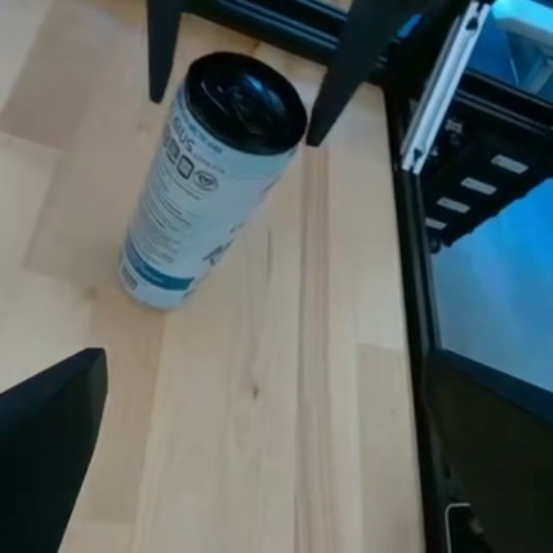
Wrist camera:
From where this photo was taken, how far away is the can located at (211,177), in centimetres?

~21.0 cm

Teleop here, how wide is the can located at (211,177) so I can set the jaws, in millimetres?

~52 mm

